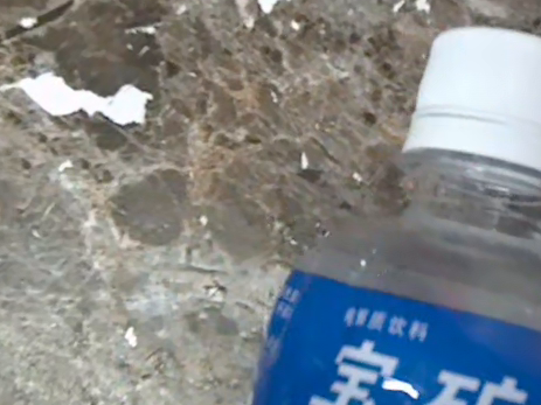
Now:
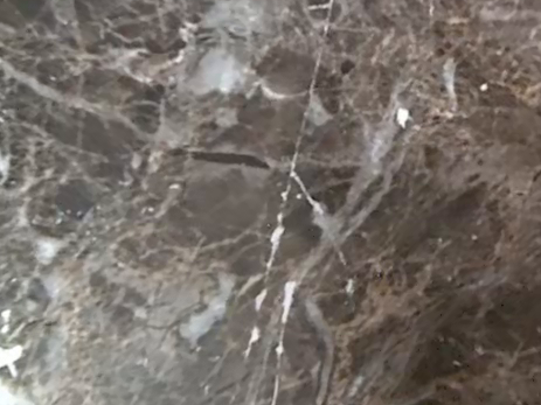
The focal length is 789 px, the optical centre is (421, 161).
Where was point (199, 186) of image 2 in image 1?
out of view
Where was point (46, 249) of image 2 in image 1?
out of view
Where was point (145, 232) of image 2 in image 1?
out of view
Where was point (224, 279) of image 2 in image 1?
out of view
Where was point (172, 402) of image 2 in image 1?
out of view
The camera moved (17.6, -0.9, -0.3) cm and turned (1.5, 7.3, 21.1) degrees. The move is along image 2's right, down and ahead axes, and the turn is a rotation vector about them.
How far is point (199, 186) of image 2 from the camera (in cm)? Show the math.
Match in image 1: out of view, so can't triangulate
Estimated depth ≈ 17.5 cm
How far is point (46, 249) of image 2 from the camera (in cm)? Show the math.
Match in image 1: out of view, so can't triangulate
Estimated depth ≈ 17.3 cm
